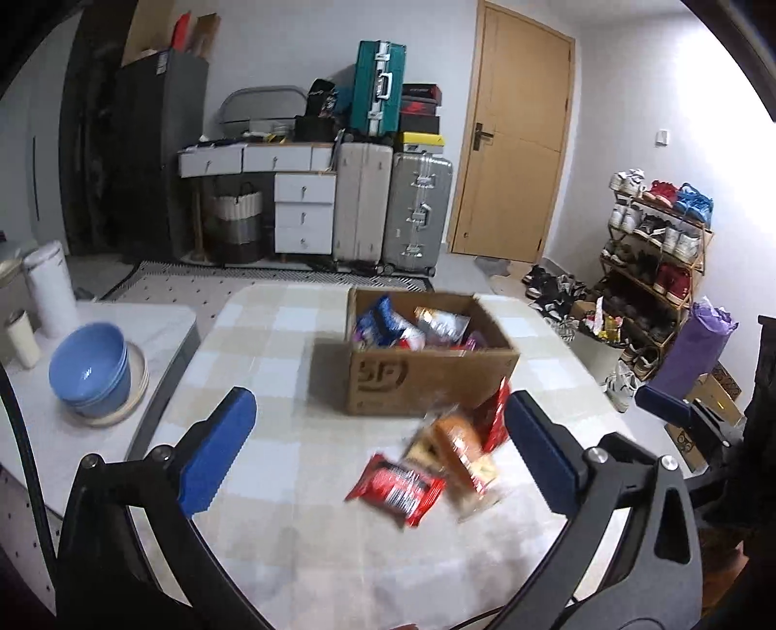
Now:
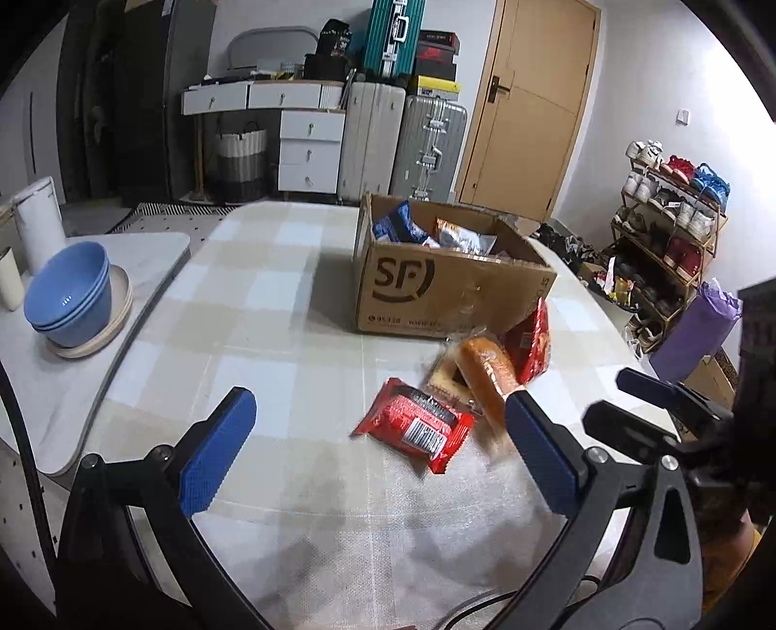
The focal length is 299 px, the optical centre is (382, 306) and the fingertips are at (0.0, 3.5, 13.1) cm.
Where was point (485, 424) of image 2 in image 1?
[455, 486]
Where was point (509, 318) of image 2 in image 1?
[479, 395]
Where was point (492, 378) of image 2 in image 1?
[459, 451]
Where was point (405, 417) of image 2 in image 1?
[385, 486]
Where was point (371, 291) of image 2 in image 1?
[357, 386]
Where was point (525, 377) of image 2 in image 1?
[489, 447]
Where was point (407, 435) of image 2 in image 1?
[388, 499]
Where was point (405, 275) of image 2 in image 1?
[383, 372]
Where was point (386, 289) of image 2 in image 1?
[369, 383]
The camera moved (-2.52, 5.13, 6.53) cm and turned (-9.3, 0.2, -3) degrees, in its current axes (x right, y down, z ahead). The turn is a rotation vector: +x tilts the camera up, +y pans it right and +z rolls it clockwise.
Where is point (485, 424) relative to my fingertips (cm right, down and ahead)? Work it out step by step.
In image 1: (455, 486)
Lens distortion: large, but it has little effect on this depth
Without the rotation = (455, 486) rotated by (9.3, -0.2, 3) degrees = (441, 428)
Parallax in x = 441 - 485 = -44 px
Pixels from centre = 441 - 382 = 59 px
Depth = (focal length * move right - pixels from centre * move ahead) / parallax = (299 * (-2.52) - 59 * 6.53) / (-44) = (-753.48 - 385.27) / (-44) = -1138.75 / (-44) = 25.9 cm
Right of the camera ~ 9.9 cm
Down from the camera ~ 11.5 cm
Offset = (right, down, depth) - fingertips = (9.9, 11.5, 25.9) - (0.0, 3.5, 13.1) = (9.9, 8.0, 12.8) cm
Would the fingertips close on that exact spot? no
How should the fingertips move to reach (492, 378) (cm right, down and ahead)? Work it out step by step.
In image 1: (459, 451)
Lens distortion: large, but it has little effect on this depth
Without the rotation = (459, 451) rotated by (9.3, -0.2, 3) degrees = (447, 398)
Parallax in x = 447 - 492 = -45 px
Pixels from centre = 447 - 382 = 65 px
Depth = (focal length * move right - pixels from centre * move ahead) / parallax = (299 * (-2.52) - 65 * 6.53) / (-45) = (-753.48 - 424.45) / (-45) = -1177.93 / (-45) = 26.2 cm
Right of the camera ~ 10.4 cm
Down from the camera ~ 6.9 cm
Offset = (right, down, depth) - fingertips = (10.4, 6.9, 26.2) - (0.0, 3.5, 13.1) = (10.4, 3.4, 13.1) cm
Would the fingertips close on that exact spot? no
